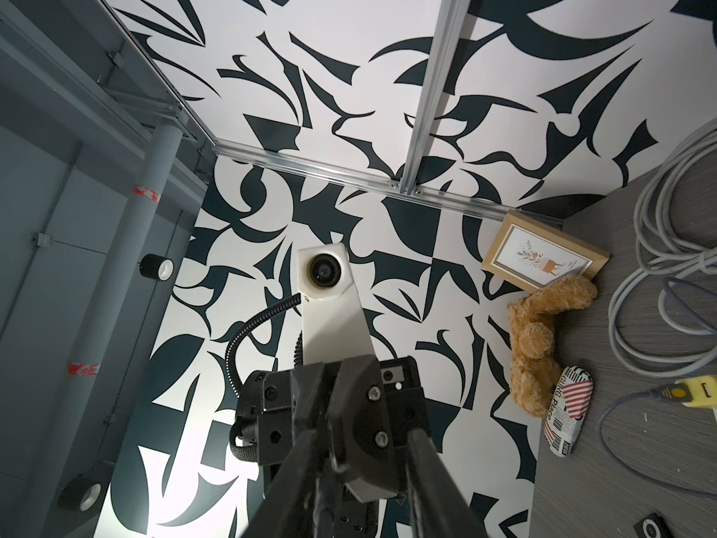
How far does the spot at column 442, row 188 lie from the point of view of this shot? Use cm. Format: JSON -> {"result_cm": 76.6}
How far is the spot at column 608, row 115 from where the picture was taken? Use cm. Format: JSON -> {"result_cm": 44.8}
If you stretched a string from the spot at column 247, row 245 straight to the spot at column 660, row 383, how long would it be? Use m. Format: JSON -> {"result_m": 0.831}
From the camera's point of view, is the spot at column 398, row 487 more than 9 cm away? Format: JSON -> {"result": true}
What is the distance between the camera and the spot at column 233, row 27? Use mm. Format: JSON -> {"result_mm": 468}
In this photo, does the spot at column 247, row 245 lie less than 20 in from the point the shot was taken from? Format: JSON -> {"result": false}
